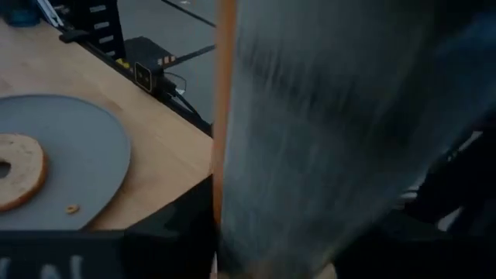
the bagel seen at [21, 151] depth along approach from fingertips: 0.189 meters
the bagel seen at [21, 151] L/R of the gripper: left
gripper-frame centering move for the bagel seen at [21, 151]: left: 0.295 meters and down: 0.061 meters
